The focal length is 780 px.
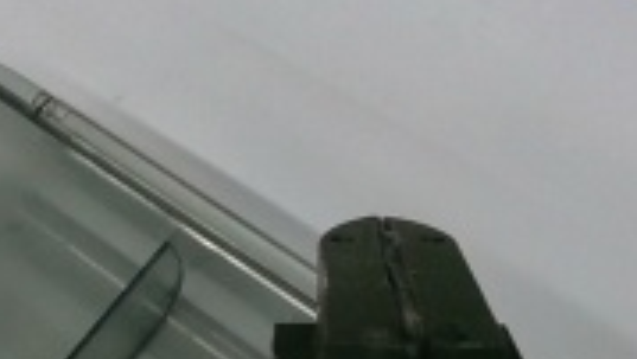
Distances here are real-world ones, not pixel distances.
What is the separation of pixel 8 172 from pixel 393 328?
0.153 m

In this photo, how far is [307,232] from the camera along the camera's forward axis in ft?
0.627

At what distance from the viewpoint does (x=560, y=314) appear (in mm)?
178

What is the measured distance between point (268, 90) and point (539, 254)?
0.083m

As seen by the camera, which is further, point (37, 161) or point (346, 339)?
point (37, 161)

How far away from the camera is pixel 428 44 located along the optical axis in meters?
0.216

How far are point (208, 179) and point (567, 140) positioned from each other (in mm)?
93

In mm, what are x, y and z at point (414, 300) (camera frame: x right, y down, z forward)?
(11, 14, 85)

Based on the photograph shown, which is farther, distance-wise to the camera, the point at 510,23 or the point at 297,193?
the point at 510,23

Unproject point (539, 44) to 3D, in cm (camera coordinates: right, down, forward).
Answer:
(6.0, -3.6, 21.4)

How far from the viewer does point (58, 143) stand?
0.207 meters

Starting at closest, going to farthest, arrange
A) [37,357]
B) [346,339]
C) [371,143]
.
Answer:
[346,339]
[37,357]
[371,143]

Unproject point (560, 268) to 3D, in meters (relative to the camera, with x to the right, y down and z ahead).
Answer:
(0.058, 0.021, 0.183)

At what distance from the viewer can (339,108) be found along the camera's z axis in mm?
208

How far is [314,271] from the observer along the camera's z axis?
18.6cm

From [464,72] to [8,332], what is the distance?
0.133 m

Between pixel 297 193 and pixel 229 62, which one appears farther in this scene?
pixel 229 62

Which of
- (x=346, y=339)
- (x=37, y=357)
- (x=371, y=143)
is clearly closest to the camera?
(x=346, y=339)

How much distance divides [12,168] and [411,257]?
142 mm

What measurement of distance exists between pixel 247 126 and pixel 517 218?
0.074 metres

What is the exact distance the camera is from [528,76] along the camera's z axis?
0.209 meters

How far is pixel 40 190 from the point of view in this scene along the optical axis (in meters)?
0.200

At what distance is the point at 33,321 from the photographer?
18.2 cm
